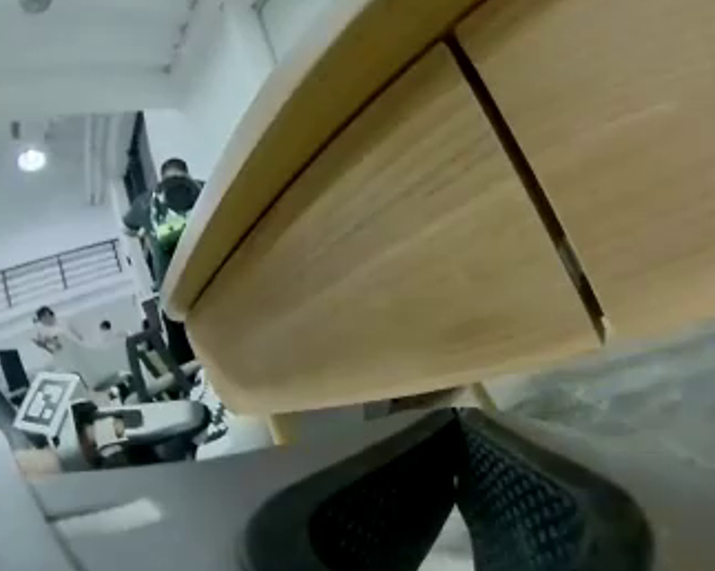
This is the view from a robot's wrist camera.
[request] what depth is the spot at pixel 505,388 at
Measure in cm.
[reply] around 75.6 cm
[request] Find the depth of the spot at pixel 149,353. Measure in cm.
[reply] around 133.0 cm
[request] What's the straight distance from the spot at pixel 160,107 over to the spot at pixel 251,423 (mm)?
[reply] around 3233 mm
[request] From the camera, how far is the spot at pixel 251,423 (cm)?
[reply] around 61.4 cm
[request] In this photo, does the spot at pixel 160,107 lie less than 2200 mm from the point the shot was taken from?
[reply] nope
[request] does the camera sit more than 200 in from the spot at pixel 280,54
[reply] nope
